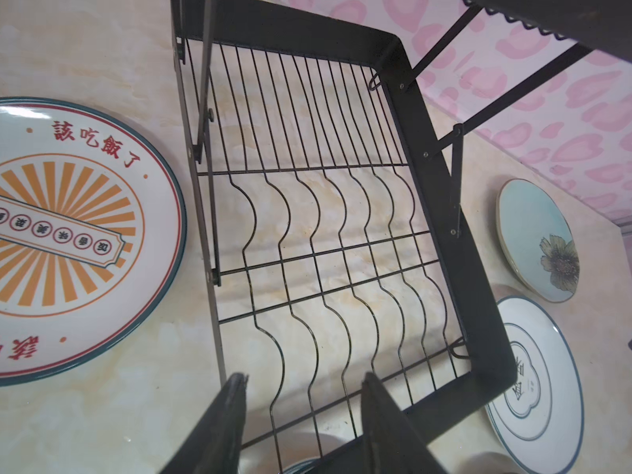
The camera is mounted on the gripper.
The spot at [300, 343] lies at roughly 25.7 centimetres from the camera.
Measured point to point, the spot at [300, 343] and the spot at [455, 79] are 47.9 centimetres apart.
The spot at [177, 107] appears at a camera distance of 27.4 centimetres.
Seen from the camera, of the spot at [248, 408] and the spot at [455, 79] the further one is the spot at [455, 79].
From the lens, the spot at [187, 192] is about 25.5 centimetres away.
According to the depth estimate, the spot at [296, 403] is 24.5 centimetres from the camera.
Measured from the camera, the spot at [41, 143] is 20.8 centimetres away.
